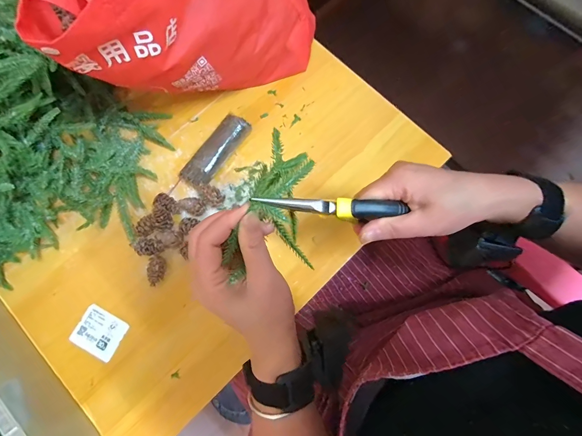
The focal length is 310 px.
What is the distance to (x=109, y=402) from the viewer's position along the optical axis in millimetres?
363

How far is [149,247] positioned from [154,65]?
0.687ft

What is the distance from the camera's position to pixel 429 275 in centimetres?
43.0

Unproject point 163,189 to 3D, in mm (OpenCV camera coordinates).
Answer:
(-176, -39, 425)

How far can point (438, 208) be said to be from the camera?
0.244m

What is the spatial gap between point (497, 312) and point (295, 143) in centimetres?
30.8

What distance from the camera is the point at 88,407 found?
14.30 inches

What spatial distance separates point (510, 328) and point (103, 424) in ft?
1.416

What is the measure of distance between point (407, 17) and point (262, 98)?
37.7 cm

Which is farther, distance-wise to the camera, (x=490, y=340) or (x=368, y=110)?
(x=368, y=110)

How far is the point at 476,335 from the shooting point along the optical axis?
0.781ft

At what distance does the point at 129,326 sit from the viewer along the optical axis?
1.257 ft

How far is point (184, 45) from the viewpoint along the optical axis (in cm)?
32.4

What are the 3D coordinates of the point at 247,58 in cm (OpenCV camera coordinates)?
(-5.5, -20.2, 38.8)

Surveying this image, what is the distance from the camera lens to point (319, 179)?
430 mm

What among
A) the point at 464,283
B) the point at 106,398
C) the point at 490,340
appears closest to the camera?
the point at 490,340

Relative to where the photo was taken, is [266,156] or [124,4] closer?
[124,4]

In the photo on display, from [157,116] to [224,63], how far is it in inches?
5.23

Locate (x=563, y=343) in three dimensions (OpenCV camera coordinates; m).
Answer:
(0.175, 0.081, 0.197)

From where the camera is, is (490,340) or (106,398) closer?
(490,340)

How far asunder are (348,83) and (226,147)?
20.6 cm

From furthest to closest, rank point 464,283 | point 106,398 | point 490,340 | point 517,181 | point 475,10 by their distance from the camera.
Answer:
point 475,10 > point 464,283 > point 106,398 > point 517,181 > point 490,340

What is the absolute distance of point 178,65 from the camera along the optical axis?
1.093 ft
